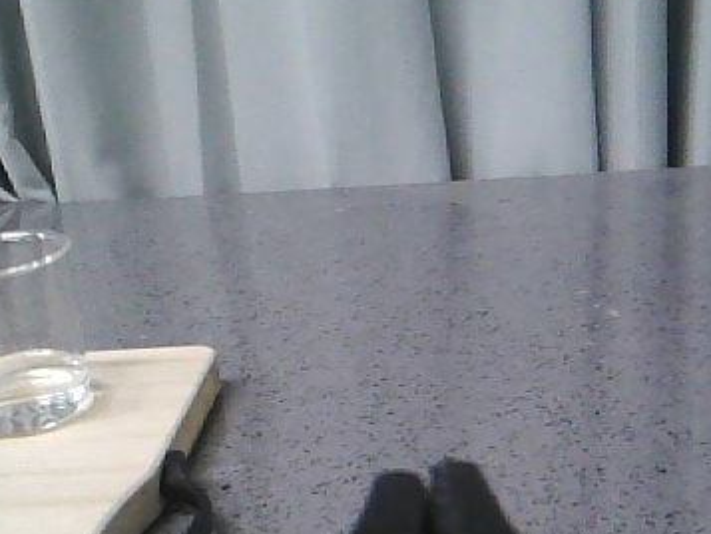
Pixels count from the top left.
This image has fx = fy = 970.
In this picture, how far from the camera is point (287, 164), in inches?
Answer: Approximately 28.9 inches
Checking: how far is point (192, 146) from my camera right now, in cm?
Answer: Approximately 73.8 centimetres
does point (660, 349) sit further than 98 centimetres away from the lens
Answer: No
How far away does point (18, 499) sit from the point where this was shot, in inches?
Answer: Approximately 12.0 inches
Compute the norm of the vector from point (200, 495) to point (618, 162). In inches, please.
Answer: Approximately 19.3 inches
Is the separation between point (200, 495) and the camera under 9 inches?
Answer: No
